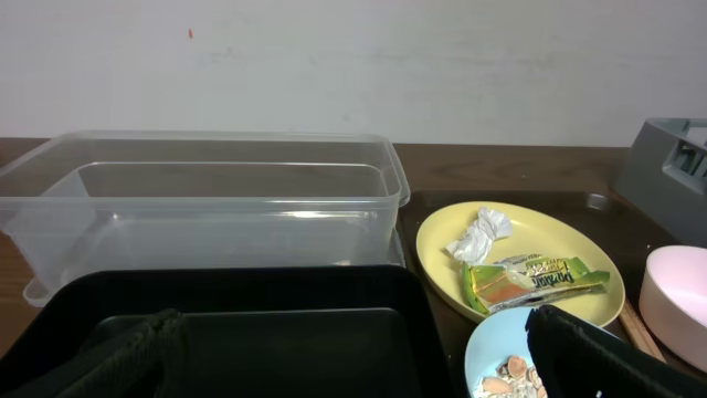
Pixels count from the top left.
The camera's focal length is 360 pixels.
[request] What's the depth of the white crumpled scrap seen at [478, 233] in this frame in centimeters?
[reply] 36 cm
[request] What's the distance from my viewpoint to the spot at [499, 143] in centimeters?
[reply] 63 cm
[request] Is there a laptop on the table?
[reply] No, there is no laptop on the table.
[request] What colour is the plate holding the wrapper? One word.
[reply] Yellow
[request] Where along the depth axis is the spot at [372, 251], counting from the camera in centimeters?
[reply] 30 cm
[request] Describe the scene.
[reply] A dark wooden table against a pale wall holds a clear plastic container, a black tray and several dishes. On the right, a dish holds a crumpled white scrap and a shiny food wrapper, near a smaller dish with some scraps in it. A pink bowl and a grey plastic object sit at the right edge, and dark gripper parts show at the bottom.
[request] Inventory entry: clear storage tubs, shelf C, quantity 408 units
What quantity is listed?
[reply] The listed quantity is 408 units.
